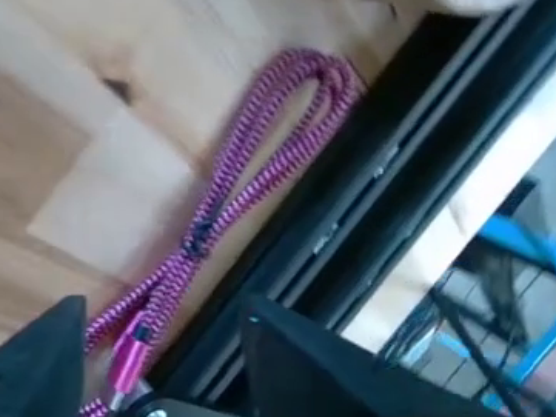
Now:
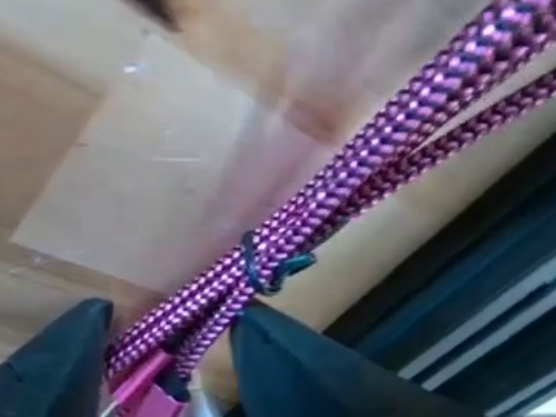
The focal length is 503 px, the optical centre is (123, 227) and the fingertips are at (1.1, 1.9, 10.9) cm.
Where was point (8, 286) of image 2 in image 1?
[19, 267]
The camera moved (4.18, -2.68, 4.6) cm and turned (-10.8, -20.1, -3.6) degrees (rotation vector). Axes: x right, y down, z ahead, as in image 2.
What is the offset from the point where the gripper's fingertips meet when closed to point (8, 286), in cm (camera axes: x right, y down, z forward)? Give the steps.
Same point in image 1: (19, 267)
Lens distortion: small
Without the rotation = (19, 267) rotated by (10.8, 20.1, 3.6) degrees = (199, 170)
Parallax in x = 199 - 8 = 191 px
Pixels from centre = 199 - 123 = 76 px
Depth = (focal length × move right - pixels from centre × move ahead) / parallax = (503 × 4.18 - 76 × 4.6) / 191 = (2102.54 - 349.6) / 191 = 1752.94 / 191 = 9.2 cm
Right of the camera = (x - centre x) × depth / focal length = (8 - 123) × 9.2 / 503 = -2.1 cm
Down from the camera = (y - centre y) × depth / focal length = (286 - 227) × 9.2 / 503 = 1.1 cm
Offset = (right, down, depth) - fingertips = (-2.1, 1.1, 9.2) - (1.1, 1.9, 10.9) = (-3.2, -0.8, -1.7) cm
Between the fingers? maybe
